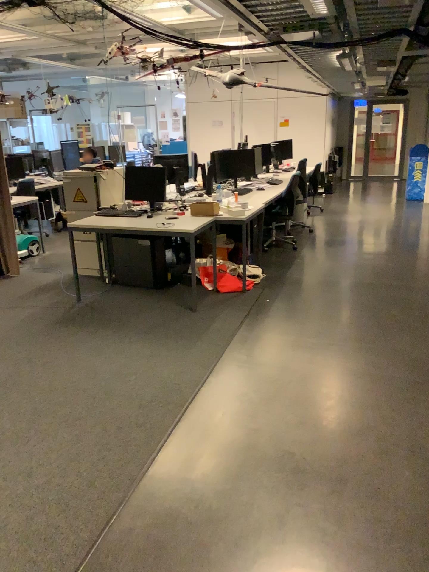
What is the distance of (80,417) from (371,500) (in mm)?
1528

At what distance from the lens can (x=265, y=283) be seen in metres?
4.74

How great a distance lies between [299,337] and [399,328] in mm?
765

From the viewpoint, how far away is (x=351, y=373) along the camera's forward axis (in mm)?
2990

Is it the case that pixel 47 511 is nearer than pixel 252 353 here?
Yes

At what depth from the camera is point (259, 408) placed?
2.66 m

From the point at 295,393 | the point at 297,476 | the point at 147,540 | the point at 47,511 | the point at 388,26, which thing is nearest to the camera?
the point at 147,540

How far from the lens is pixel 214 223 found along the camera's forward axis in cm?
448

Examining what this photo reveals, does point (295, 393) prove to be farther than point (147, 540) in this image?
Yes

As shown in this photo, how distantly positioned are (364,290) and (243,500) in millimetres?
2834

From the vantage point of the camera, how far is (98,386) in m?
2.92

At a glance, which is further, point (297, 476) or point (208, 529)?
point (297, 476)

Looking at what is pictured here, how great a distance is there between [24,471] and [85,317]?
6.25 feet

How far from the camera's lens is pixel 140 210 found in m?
4.78

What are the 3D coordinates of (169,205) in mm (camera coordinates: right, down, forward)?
(-450, -763, 4898)

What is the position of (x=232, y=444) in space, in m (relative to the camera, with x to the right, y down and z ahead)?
(0.09, 0.82, 2.36)

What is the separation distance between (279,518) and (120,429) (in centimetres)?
97

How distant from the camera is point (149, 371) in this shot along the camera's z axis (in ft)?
10.2

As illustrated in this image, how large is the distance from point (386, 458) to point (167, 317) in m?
2.19

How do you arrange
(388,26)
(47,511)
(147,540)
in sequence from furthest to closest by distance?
1. (388,26)
2. (47,511)
3. (147,540)

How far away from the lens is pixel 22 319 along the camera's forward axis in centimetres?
399

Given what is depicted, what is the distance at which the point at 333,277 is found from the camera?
484cm

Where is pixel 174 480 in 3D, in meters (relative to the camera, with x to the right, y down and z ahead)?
(-0.18, 0.90, 2.13)
